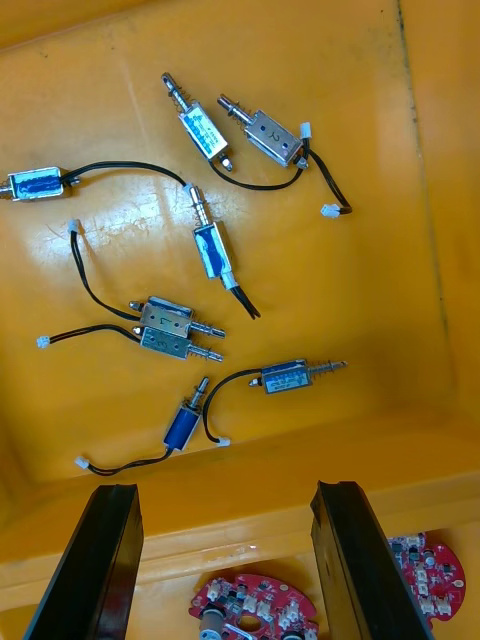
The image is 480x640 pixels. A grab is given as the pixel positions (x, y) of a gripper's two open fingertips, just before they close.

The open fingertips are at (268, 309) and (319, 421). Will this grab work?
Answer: No

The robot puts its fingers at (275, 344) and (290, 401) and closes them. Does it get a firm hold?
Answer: Yes

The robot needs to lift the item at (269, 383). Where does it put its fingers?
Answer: [[293, 344], [302, 396]]

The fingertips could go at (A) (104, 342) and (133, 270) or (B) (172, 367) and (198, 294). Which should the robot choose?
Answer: B

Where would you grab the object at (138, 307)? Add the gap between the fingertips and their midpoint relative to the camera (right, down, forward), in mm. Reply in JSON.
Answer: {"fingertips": [[165, 365], [190, 290]], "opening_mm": 51, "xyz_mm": [-33, 12, 246]}

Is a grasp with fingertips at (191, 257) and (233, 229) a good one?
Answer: No

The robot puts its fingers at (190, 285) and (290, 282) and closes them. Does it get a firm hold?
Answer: Yes

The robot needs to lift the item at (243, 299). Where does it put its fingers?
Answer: [[220, 302], [262, 277]]

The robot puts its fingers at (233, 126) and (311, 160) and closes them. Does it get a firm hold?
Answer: No

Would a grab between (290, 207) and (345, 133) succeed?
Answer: No

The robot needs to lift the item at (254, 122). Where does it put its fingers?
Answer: [[261, 183], [284, 102]]

